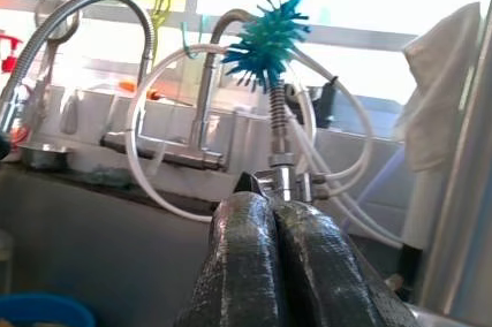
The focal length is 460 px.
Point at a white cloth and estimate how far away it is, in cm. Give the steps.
Pixel: (441, 55)
Endpoints: (410, 167), (448, 16)
Apparent span = √((448 − 410)² + (167 − 16)²) = 156 px
Actual span ≈ 14.7 cm
Distance = focal length × actual span / apparent span = 460 × 14.7 / 156 = 43.3 cm
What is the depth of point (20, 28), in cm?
77.7
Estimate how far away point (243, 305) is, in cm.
6.1
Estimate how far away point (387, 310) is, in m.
0.062
